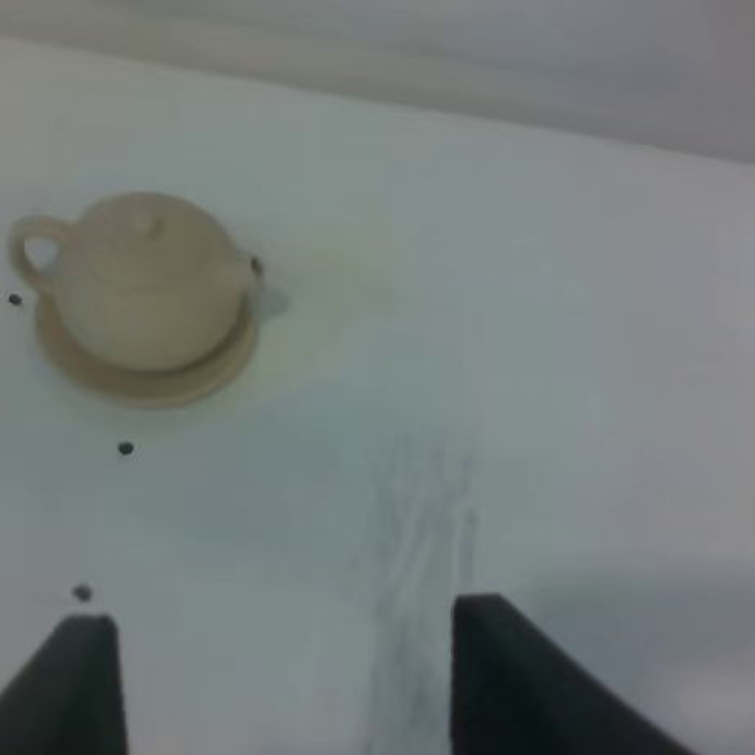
Would the lid at pixel 142,239 have to move rightward in the image to sit directly above or below the handle at pixel 28,229? Answer: no
If the photo is flipped horizontally, on which side of the handle at pixel 28,229 would the lid at pixel 142,239 appear: left or right? Answer: left
